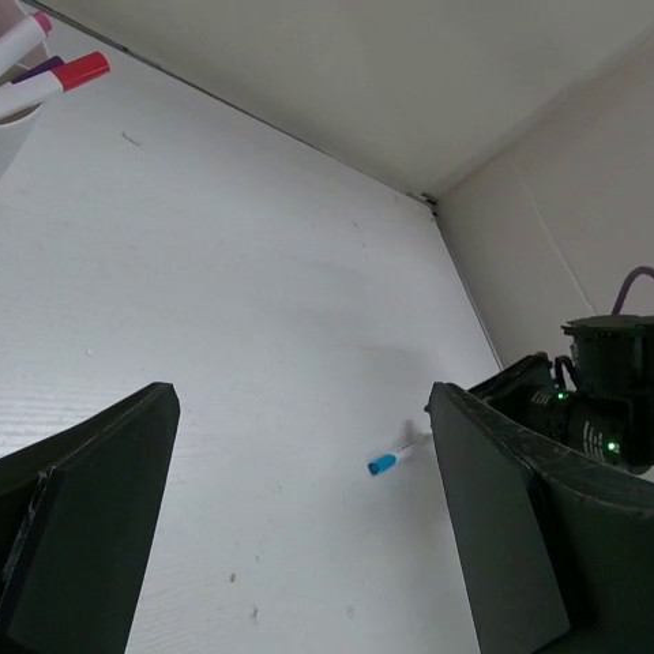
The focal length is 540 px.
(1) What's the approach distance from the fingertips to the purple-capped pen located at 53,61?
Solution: 223 mm.
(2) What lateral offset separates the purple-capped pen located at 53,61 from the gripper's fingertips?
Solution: Left: 144 mm.
